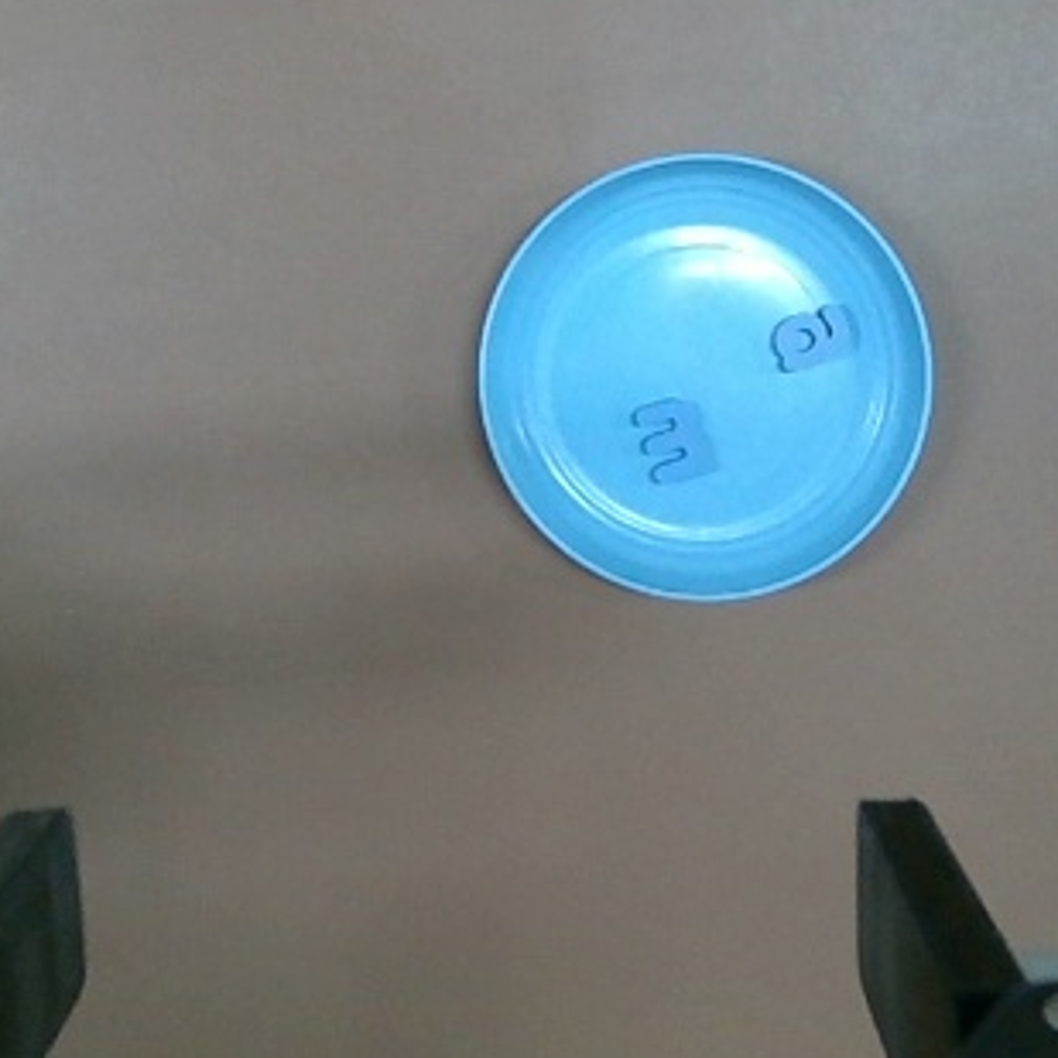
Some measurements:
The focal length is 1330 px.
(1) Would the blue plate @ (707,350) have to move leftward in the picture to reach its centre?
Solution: yes
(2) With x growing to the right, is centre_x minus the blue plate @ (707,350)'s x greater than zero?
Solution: no
